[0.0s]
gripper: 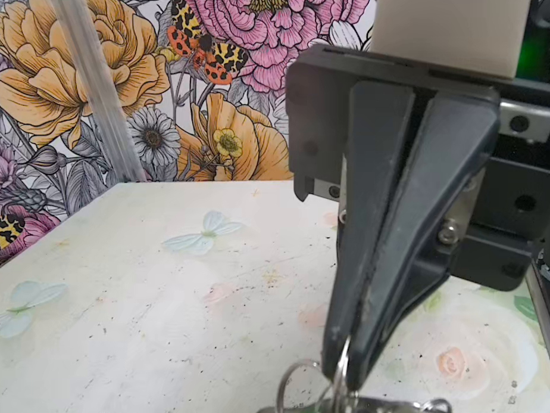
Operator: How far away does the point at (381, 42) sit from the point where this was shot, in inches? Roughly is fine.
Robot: around 5 inches
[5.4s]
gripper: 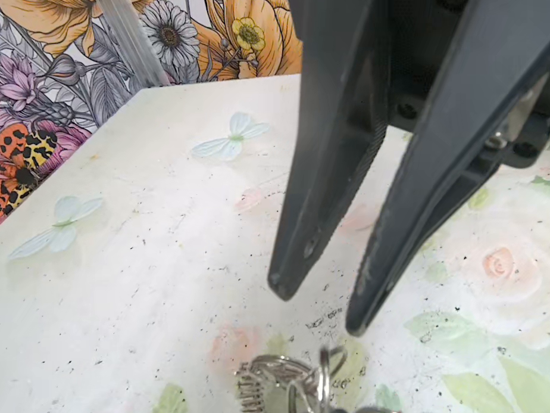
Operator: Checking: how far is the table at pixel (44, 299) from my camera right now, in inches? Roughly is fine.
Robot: around 18 inches
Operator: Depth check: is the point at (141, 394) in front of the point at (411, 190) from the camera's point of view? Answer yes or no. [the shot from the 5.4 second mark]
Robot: no
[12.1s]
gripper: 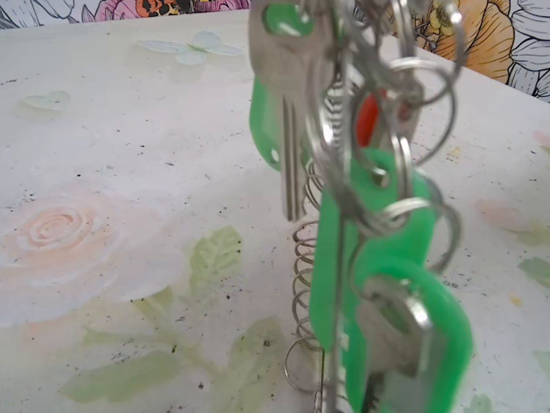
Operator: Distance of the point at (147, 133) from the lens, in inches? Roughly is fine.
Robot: around 13 inches
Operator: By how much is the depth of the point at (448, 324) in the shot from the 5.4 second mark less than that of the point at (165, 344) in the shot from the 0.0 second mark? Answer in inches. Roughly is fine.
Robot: 6 inches
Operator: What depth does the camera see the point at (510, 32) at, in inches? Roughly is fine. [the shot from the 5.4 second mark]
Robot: around 3 inches
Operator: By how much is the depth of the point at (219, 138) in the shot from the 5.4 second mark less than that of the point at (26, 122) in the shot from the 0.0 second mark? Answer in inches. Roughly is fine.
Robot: 5 inches
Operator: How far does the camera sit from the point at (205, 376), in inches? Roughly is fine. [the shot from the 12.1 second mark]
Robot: around 7 inches
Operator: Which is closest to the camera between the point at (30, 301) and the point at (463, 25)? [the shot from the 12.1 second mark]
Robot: the point at (30, 301)
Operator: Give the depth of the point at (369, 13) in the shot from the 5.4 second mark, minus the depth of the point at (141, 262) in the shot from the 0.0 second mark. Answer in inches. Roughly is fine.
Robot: -19 inches
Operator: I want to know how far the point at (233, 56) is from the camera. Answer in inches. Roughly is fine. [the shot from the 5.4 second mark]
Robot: around 31 inches
